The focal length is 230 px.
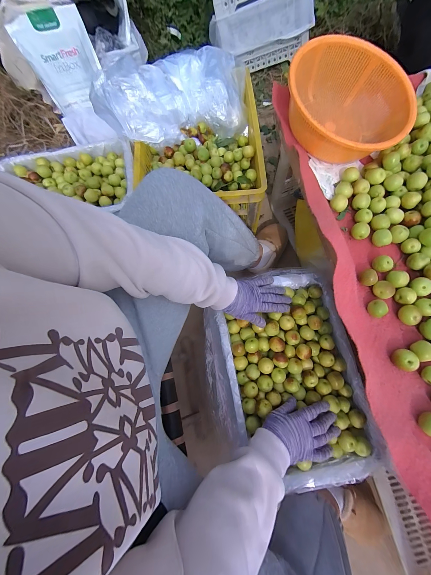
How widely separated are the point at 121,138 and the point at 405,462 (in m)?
1.018

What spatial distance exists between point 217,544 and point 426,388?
1.250ft

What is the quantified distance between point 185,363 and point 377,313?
552 millimetres

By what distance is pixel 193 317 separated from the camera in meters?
0.815

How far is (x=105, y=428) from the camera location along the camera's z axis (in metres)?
0.193

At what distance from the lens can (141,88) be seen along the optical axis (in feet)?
2.081

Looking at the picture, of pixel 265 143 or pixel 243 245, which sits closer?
pixel 243 245

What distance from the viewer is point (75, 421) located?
0.177m

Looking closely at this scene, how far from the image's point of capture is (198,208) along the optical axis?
1.441 ft

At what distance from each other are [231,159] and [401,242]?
0.510 meters

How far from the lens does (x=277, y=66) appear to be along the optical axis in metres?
1.125

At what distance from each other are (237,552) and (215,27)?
1.722m

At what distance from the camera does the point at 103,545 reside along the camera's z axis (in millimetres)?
154

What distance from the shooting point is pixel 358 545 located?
581mm

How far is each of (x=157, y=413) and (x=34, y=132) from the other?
141.9cm

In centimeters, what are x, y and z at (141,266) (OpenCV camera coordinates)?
(-9.7, -3.0, 30.9)

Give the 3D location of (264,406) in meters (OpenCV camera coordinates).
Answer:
(0.104, 0.246, 0.466)

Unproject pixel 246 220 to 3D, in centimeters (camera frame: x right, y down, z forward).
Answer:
(10.6, -22.0, 73.2)

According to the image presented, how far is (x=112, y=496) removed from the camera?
178mm

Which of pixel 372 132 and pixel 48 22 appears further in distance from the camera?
pixel 48 22

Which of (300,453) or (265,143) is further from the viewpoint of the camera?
(265,143)

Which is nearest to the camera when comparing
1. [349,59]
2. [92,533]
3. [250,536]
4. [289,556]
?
[92,533]

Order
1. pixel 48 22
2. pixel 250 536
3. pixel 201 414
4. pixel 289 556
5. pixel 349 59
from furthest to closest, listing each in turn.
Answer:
pixel 48 22 > pixel 201 414 > pixel 349 59 > pixel 289 556 > pixel 250 536
